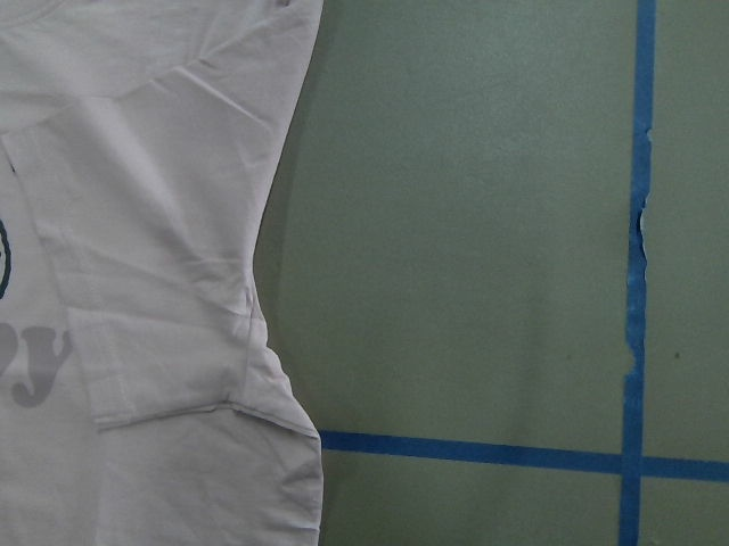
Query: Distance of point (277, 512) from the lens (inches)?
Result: ~11 inches
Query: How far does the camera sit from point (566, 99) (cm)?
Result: ~29 centimeters
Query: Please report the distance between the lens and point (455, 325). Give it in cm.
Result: ~28 centimeters
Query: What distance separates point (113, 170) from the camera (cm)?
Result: ~30 centimeters
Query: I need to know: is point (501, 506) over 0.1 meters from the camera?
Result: yep
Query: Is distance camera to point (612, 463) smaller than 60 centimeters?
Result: yep
